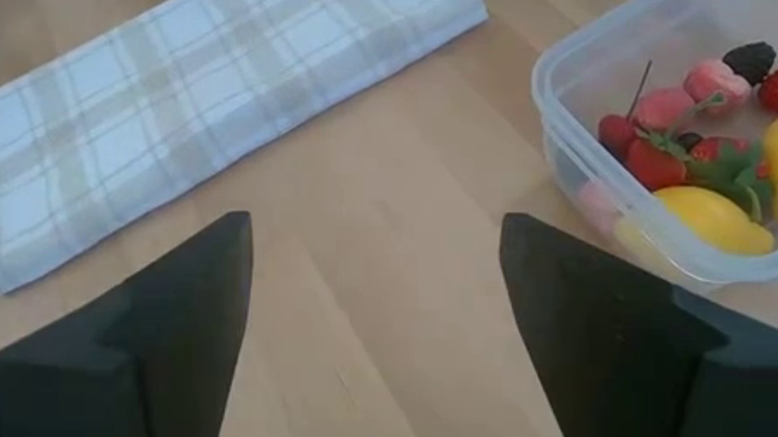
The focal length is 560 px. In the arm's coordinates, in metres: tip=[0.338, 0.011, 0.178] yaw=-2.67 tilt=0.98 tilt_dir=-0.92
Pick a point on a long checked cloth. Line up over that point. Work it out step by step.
Long checked cloth: at (216, 73)
Where the gripper would land: (460, 409)
Gap right in the picture ~ -0.136 m
Gap up in the picture ~ 0.211 m
Picture right, in the arm's axes = (cos(yaw), sin(yaw)) = (cos(-2.67), sin(-2.67)) = (-0.891, -0.454)
Picture up, in the arm's axes = (-sin(yaw), cos(yaw)) = (0.454, -0.891)
Move = gap right * picture right + gap up * picture up = -0.136 * (-0.891, -0.454) + 0.211 * (0.454, -0.891) = (0.217, -0.126) m
Target = tip + move = (0.338, 0.011) + (0.217, -0.126) = (0.555, -0.115) m
Length of the move = sqrt(0.217**2 + (-0.126)**2) = 0.251 m
Lined up before moving (within 0.02 m)? 0.251 >= 0.02, so no
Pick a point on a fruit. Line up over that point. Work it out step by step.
Fruit: at (725, 151)
Where the gripper would land: (460, 409)
Gap right in the picture ~ 0.137 m
Gap up in the picture ~ 0.100 m
Picture right, in the arm's axes = (cos(yaw), sin(yaw)) = (cos(-2.67), sin(-2.67)) = (-0.891, -0.454)
Picture up, in the arm's axes = (-sin(yaw), cos(yaw)) = (0.454, -0.891)
Move = gap right * picture right + gap up * picture up = 0.137 * (-0.891, -0.454) + 0.100 * (0.454, -0.891) = (-0.077, -0.151) m
Target = tip + move = (0.338, 0.011) + (-0.077, -0.151) = (0.261, -0.140) m
Length of the move = sqrt((-0.077)**2 + (-0.151)**2) = 0.169 m
Lined up before moving (within 0.02 m)? 0.169 >= 0.02, so no
